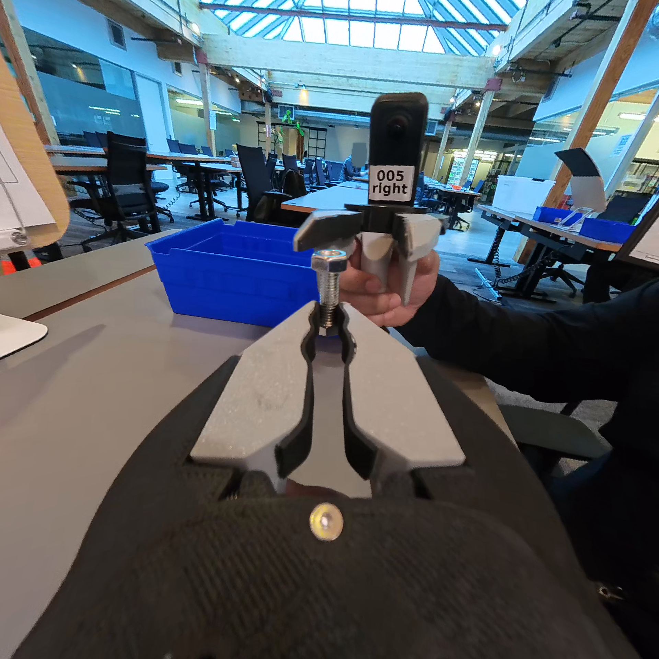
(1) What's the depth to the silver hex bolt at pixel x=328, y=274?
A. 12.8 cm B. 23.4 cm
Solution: A
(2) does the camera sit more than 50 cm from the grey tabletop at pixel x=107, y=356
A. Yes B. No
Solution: B
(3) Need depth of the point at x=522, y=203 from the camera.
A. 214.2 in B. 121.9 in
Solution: B
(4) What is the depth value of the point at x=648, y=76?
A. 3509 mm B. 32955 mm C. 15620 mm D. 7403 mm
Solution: A
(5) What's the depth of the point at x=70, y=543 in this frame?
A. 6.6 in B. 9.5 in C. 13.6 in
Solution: A
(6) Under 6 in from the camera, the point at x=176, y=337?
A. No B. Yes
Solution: A
